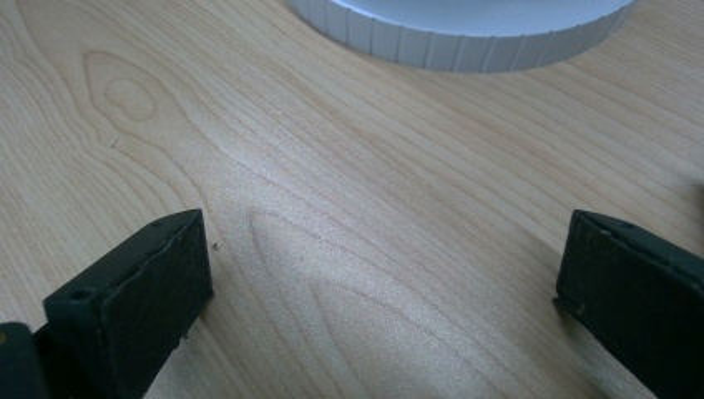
- pixel (x=339, y=133) depth estimate: 12 cm
- distance to pixel (x=284, y=32) minus distance to pixel (x=271, y=208): 3 cm
- point-to-point distance pixel (x=538, y=47)–pixel (x=271, y=208): 10 cm
- viewer distance to pixel (x=45, y=145): 12 cm
